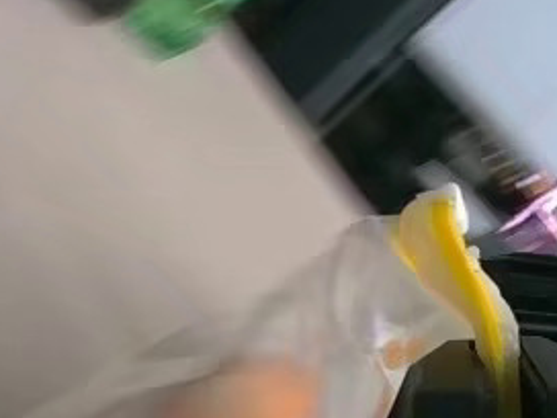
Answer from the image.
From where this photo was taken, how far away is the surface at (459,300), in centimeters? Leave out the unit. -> 9.7
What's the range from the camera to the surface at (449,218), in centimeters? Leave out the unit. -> 10.2
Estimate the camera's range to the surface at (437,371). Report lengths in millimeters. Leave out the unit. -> 80
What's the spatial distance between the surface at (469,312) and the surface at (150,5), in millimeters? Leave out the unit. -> 504
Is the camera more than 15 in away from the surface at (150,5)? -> yes
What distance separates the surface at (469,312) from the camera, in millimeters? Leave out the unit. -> 93
